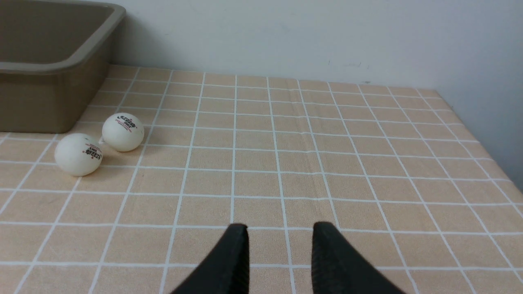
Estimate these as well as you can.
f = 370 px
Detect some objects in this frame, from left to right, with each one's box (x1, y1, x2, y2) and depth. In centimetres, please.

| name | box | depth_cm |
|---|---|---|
| brown plastic bin | [0, 0, 125, 133] | 53.1 |
| white ball | [54, 133, 103, 176] | 33.5 |
| white ball | [102, 113, 145, 152] | 37.1 |

